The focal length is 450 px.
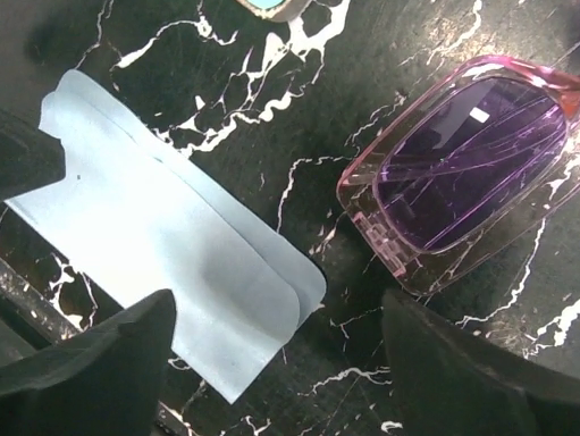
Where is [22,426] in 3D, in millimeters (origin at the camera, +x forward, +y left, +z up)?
(61, 38, -30)

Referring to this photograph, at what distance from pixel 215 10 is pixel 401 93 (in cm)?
7.0

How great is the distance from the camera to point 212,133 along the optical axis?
0.546 ft

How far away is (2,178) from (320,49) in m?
0.103

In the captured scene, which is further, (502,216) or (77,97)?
(77,97)

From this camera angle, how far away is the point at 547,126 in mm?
133

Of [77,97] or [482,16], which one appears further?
[77,97]

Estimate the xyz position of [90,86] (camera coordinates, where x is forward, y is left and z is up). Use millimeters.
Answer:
(179, 80, 52)

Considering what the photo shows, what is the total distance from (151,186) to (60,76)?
59mm

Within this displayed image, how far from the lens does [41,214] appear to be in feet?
0.653

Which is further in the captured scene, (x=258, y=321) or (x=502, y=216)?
(x=258, y=321)

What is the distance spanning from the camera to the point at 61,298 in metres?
0.208

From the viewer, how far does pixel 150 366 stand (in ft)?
0.394

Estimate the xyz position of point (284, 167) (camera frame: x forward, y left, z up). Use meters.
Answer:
(0.161, 0.002, 0.018)

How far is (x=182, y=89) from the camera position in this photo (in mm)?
167

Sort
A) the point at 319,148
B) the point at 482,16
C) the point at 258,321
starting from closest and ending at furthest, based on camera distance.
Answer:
the point at 482,16
the point at 319,148
the point at 258,321

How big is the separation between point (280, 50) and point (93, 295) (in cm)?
13.6

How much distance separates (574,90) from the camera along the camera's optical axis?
109 mm

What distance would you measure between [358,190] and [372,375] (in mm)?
75

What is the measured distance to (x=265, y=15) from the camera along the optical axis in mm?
135

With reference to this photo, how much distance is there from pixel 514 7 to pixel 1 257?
9.30 inches

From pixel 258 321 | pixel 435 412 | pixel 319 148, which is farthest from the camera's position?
pixel 258 321

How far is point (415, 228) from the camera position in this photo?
13.5 centimetres
